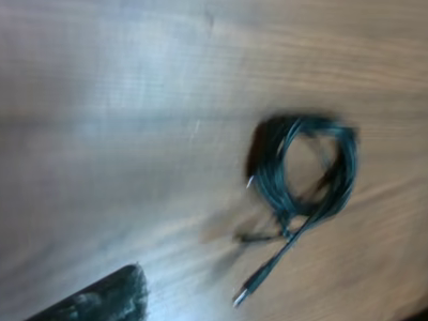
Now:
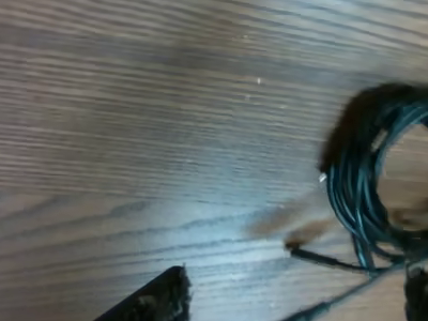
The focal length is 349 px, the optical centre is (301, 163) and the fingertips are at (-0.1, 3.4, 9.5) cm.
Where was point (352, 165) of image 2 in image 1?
[267, 167]
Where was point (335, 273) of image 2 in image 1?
[271, 249]
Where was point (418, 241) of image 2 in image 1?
[314, 211]
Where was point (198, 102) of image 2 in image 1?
[159, 147]
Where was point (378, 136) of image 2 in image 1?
[279, 147]
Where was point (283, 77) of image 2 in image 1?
[212, 118]
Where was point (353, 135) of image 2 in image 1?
[265, 148]
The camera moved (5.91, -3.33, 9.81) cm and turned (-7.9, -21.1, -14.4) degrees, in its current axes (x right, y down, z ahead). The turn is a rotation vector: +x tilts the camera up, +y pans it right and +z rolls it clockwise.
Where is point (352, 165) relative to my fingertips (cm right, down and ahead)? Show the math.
Match in image 1: (267, 167)
Lens distortion: small
Without the rotation = (267, 167) rotated by (7.9, 21.1, 14.4) degrees = (403, 126)
Parallax in x = 403 - 352 = 51 px
Pixels from centre = 403 - 301 = 102 px
Depth = (focal length × move right - pixels from centre × move ahead) / parallax = (349 × 5.91 - 102 × 9.81) / 51 = (2062.59 - 1000.62) / 51 = 1061.97 / 51 = 20.8 cm
Right of the camera = (x - centre x) × depth / focal length = (352 - 301) × 20.8 / 349 = 3.0 cm
Down from the camera = (y - centre y) × depth / focal length = (165 - 163) × 20.8 / 349 = 0.1 cm
From the fingertips = (right, down, depth) - fingertips = (3.0, 0.1, 20.8) - (-0.1, 3.4, 9.5) = (3.1, -3.3, 11.3) cm
Between the fingers? no
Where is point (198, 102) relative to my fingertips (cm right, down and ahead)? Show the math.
Match in image 1: (159, 147)
Lens distortion: small
Without the rotation = (159, 147) rotated by (7.9, 21.1, 14.4) degrees = (306, 83)
Parallax in x = 306 - 198 = 108 px
Pixels from centre = 306 - 301 = 5 px
Depth = (focal length × move right - pixels from centre × move ahead) / parallax = (349 × 5.91 - 5 × 9.81) / 108 = (2062.59 - 49.05) / 108 = 2013.54 / 108 = 18.6 cm
Right of the camera = (x - centre x) × depth / focal length = (198 - 301) × 18.6 / 349 = -5.5 cm
Down from the camera = (y - centre y) × depth / focal length = (102 - 163) × 18.6 / 349 = -3.3 cm
From the fingertips = (right, down, depth) - fingertips = (-5.5, -3.3, 18.6) - (-0.1, 3.4, 9.5) = (-5.4, -6.7, 9.1) cm
Between the fingers? no
